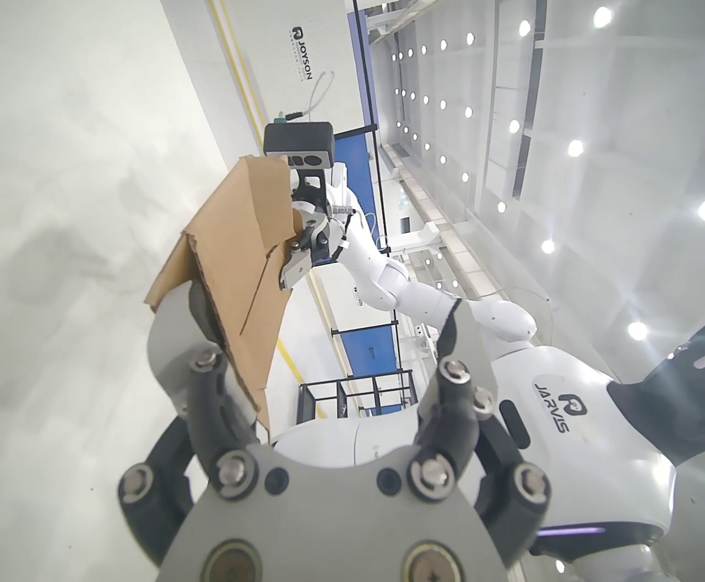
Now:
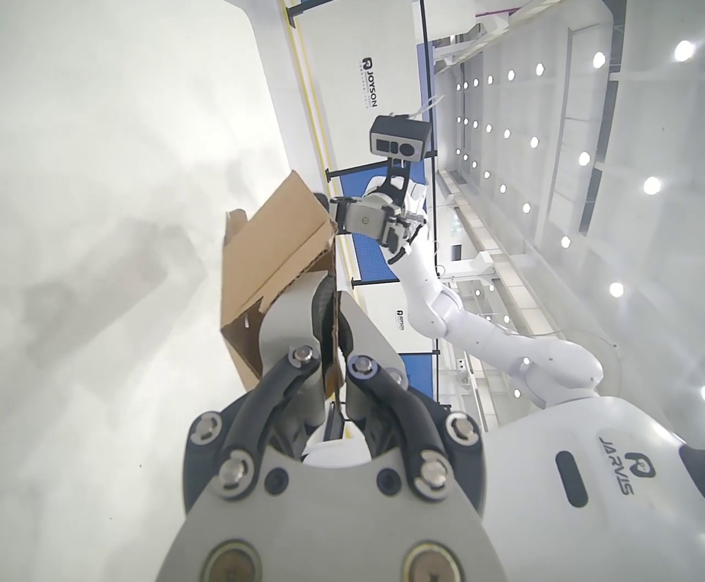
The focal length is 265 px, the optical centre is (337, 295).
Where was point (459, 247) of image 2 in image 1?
[407, 219]
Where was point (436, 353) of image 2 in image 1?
[394, 323]
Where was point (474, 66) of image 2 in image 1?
[407, 36]
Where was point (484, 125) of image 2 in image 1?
[421, 97]
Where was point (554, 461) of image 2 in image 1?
[498, 409]
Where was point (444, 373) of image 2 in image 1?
[404, 341]
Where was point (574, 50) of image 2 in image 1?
[501, 19]
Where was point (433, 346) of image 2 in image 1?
[391, 317]
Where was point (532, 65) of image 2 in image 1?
[463, 35]
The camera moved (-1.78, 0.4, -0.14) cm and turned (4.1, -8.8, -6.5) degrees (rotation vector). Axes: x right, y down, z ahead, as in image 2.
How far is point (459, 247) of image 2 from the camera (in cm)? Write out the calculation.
Match in image 1: (407, 219)
Lens distortion: small
Without the rotation = (407, 219) rotated by (-4.1, 8.8, 6.5) degrees = (459, 246)
Parallax in y = 246 - 247 = -1 px, too small to triangulate
Depth ≈ 638.7 cm
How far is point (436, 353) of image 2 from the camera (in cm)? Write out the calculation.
Match in image 1: (394, 323)
Lens distortion: small
Without the rotation = (394, 323) rotated by (-4.1, 8.8, 6.5) degrees = (434, 353)
Parallax in x = 434 - 436 = -2 px, too small to triangulate
Depth ≈ 391.0 cm
